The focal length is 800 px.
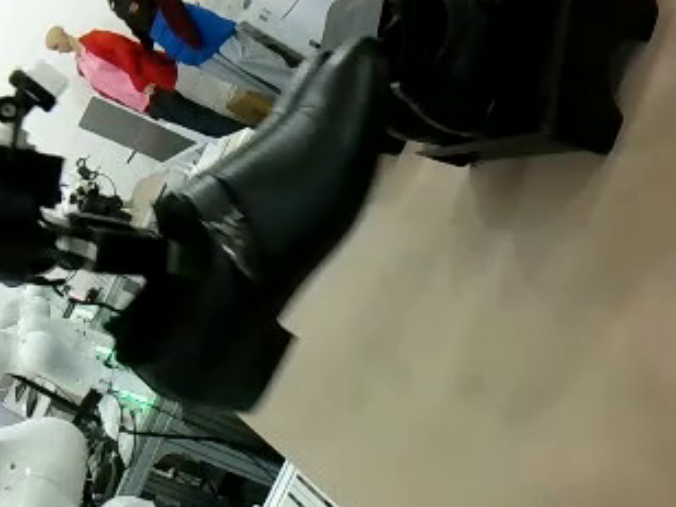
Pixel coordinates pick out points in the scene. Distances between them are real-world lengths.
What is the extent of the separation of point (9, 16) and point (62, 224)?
320.9cm

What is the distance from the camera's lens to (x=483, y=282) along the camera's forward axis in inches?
27.70

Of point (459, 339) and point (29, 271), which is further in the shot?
point (459, 339)

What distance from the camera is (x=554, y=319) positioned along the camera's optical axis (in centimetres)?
59.4

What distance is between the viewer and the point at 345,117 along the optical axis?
19.83 inches

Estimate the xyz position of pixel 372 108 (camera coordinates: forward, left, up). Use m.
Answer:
(0.513, -0.022, 0.095)

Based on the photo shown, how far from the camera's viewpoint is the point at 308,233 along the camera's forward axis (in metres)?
0.50

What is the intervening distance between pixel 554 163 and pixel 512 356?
19.0 centimetres

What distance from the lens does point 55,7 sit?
3.32 metres

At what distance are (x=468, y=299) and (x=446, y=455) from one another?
152 mm

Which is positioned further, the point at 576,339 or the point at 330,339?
the point at 330,339

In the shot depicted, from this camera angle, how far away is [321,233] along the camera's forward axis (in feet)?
1.66

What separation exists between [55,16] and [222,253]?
3.25m

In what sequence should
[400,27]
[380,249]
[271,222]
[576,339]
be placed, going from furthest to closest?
1. [380,249]
2. [400,27]
3. [576,339]
4. [271,222]

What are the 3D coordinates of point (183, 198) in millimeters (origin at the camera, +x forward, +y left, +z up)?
(514, 101, 37)

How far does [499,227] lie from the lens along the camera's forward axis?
72.5 cm

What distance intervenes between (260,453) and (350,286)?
1.34 m

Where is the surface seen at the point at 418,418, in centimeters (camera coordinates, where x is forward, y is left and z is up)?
(69.2, -7.2, -14.5)

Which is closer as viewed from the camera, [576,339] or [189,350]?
[189,350]

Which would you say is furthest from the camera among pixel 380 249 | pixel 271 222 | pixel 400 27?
pixel 380 249

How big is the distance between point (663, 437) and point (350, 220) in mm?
241

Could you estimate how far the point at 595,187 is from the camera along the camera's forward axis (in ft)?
2.04

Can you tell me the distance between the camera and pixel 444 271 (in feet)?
2.54
